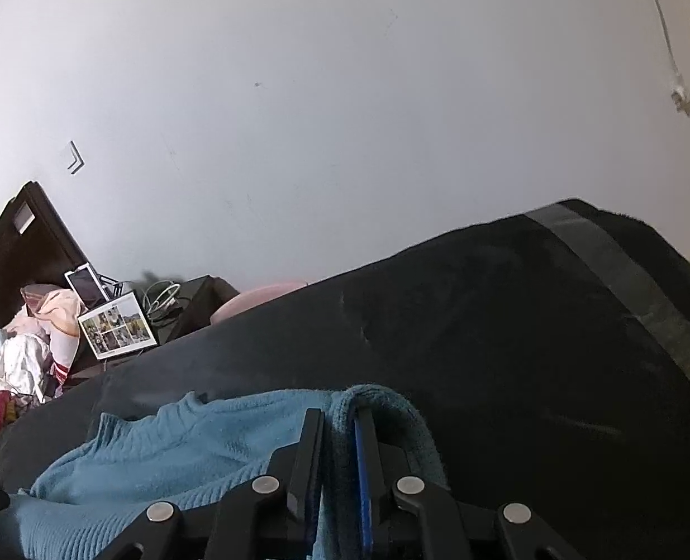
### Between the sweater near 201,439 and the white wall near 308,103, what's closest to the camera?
the sweater

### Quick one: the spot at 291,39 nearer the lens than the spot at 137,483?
no

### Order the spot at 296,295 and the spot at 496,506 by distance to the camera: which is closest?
the spot at 496,506

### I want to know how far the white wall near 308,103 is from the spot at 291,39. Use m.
around 0.14m

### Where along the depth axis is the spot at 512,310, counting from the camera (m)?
around 0.23m

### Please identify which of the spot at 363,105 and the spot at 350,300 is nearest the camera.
the spot at 350,300

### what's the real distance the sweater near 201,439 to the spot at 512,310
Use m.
around 0.24m

